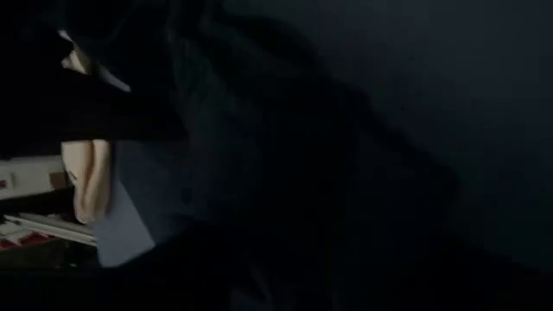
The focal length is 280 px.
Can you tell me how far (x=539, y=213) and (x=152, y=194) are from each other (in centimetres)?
18.3

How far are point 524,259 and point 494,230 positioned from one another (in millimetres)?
10

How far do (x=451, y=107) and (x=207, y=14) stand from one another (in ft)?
0.417

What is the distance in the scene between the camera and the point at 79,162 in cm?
36.8

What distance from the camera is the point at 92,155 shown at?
1.132 feet

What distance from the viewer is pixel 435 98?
3.53 inches

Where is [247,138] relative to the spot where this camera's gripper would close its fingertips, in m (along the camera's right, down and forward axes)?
(-0.024, -0.027, 0.014)

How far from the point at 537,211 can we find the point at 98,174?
1.320 ft

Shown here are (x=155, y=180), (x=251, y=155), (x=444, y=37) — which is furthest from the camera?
(x=155, y=180)

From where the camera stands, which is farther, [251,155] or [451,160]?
[251,155]

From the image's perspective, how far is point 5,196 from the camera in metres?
0.460

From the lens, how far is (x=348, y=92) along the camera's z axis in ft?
0.359

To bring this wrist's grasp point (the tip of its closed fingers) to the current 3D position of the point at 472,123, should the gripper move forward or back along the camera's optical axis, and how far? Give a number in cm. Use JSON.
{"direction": "back", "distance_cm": 2.6}

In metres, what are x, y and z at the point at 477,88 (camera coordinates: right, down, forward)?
(0.058, -0.020, 0.082)

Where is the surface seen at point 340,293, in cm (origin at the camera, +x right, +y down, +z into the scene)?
(2.4, 5.3, 10.9)

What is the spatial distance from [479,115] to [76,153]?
1.448 ft

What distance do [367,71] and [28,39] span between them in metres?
0.155

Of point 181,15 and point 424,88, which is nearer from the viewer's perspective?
point 424,88

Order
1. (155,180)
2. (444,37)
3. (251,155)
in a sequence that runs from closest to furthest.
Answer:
1. (444,37)
2. (251,155)
3. (155,180)

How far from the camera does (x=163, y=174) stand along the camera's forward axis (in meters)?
0.167

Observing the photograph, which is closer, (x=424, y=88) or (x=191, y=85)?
(x=424, y=88)

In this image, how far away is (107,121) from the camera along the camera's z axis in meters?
0.127

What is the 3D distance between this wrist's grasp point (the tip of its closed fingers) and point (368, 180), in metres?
0.025

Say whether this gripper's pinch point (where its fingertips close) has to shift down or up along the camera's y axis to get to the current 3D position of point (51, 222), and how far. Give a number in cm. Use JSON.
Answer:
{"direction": "down", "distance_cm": 9.2}

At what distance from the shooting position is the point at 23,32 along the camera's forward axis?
130mm

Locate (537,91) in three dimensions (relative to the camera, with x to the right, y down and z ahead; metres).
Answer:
(0.068, -0.017, 0.073)

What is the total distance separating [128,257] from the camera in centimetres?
34.8
